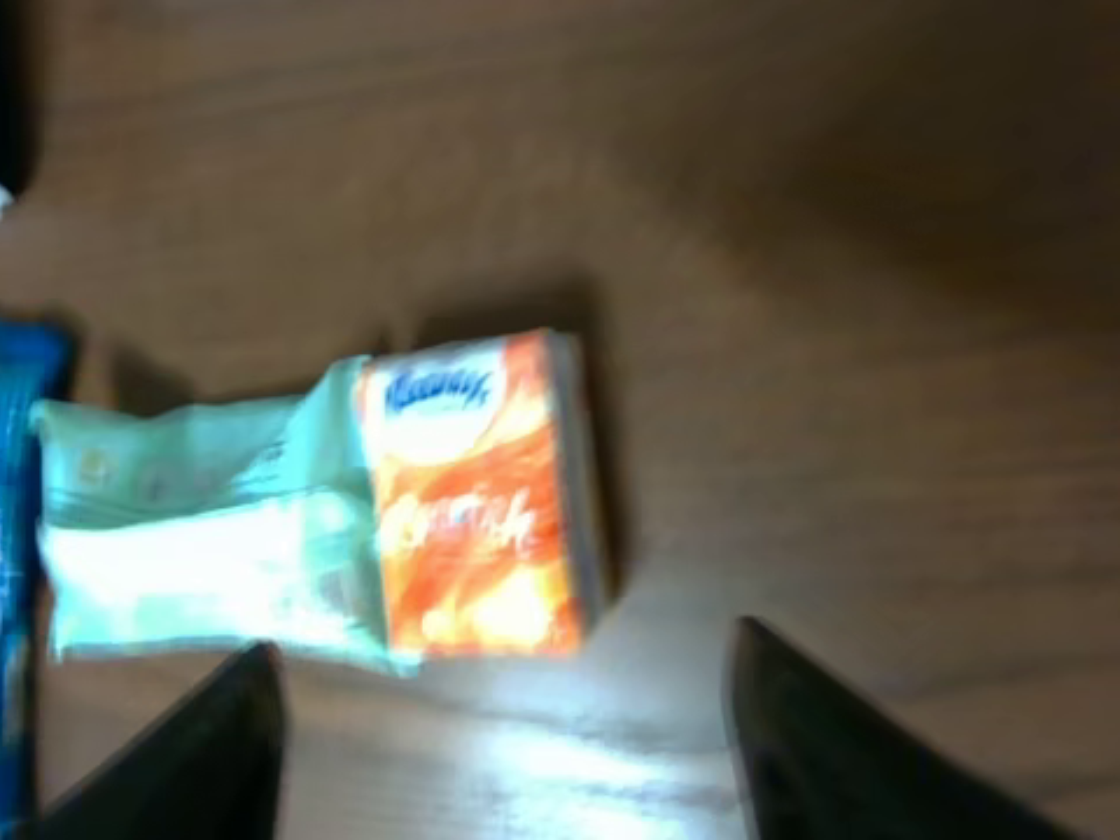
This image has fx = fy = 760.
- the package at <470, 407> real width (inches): 2.1
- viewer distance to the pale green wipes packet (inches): 7.9
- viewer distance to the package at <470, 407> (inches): 6.9
